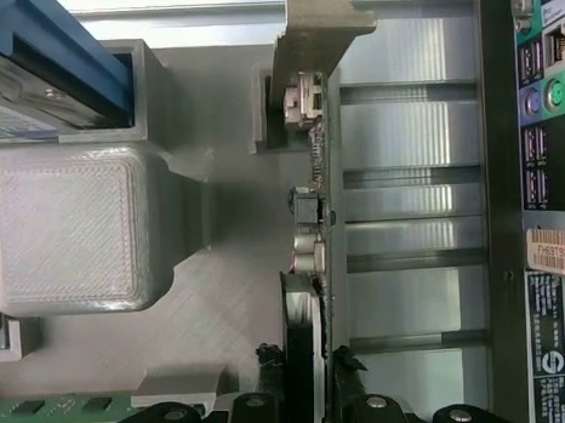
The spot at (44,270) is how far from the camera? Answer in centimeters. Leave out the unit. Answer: 7.7
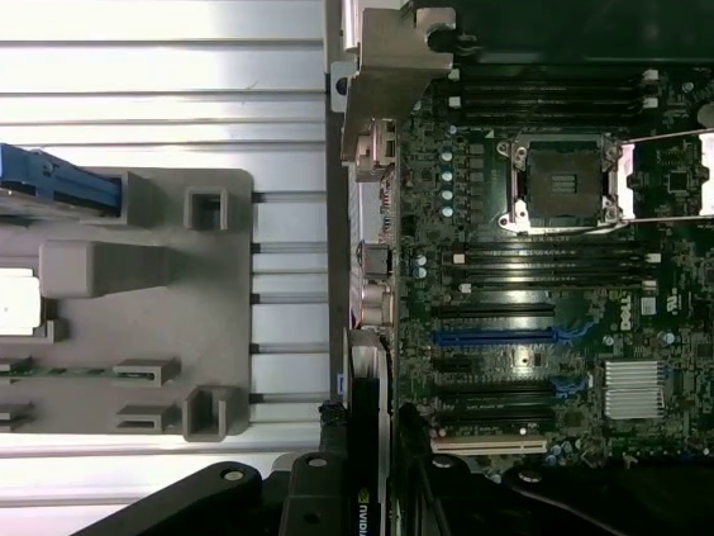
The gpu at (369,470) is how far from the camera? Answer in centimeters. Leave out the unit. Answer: 13.8
